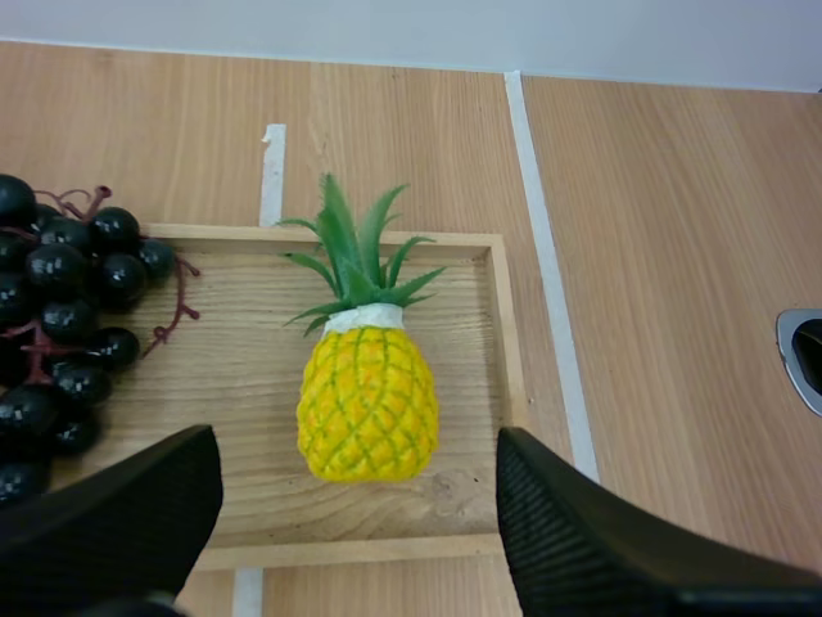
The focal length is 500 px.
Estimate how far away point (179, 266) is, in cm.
25.3
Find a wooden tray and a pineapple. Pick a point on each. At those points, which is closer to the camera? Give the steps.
Wooden tray: at (226, 373), depth ≈ 24.1 cm
Pineapple: at (369, 410), depth ≈ 18.6 cm
Compare the depths: 18.6 < 24.1
Closer to the camera: pineapple
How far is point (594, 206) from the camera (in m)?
0.320
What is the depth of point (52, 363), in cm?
20.7
